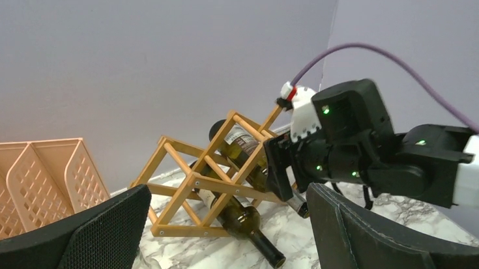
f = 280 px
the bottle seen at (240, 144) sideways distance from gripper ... Right by 6 mm
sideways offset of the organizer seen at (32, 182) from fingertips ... Left by 328 mm
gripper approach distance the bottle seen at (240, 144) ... 310 mm
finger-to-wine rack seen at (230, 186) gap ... 358 mm
